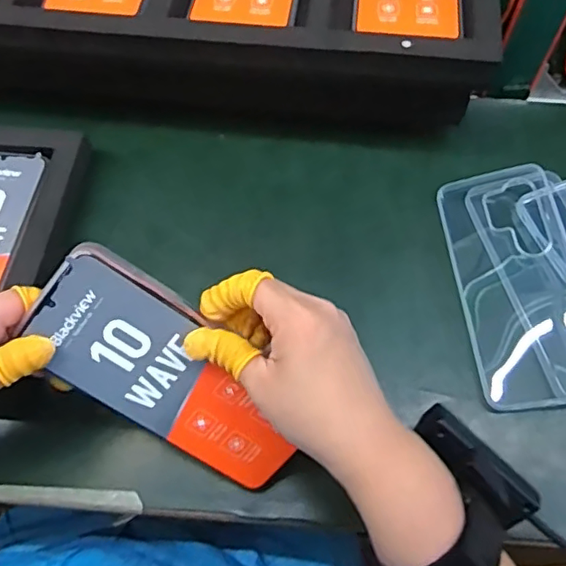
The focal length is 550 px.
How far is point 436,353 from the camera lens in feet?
1.321

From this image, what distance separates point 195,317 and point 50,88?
11.54 inches

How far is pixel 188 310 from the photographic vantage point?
0.307 meters

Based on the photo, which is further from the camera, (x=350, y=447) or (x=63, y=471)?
(x=63, y=471)

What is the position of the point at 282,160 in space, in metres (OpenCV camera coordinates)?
(0.000, -0.108, 0.465)

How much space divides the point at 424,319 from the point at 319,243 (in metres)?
0.098

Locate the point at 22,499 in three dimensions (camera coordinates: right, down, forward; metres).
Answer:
(-0.164, 0.134, 0.368)

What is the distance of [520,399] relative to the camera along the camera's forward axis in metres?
0.373

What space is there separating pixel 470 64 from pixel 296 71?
122mm

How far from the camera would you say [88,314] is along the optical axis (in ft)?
0.985

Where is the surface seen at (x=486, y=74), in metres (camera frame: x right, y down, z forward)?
(0.142, -0.146, 0.366)

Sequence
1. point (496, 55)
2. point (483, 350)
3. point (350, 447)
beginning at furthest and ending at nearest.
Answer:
point (483, 350)
point (496, 55)
point (350, 447)

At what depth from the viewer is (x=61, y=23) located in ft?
1.262

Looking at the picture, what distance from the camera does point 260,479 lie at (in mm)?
349

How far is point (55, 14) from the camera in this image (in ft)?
1.273

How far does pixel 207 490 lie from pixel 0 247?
0.760 ft

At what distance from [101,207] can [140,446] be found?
0.187 meters

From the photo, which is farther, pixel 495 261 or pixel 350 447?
pixel 495 261

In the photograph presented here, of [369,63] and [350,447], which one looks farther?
[369,63]

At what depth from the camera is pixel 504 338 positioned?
393mm

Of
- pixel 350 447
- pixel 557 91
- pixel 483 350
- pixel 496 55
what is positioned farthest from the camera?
pixel 557 91

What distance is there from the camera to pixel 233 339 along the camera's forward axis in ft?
0.972

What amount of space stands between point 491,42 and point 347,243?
6.89 inches
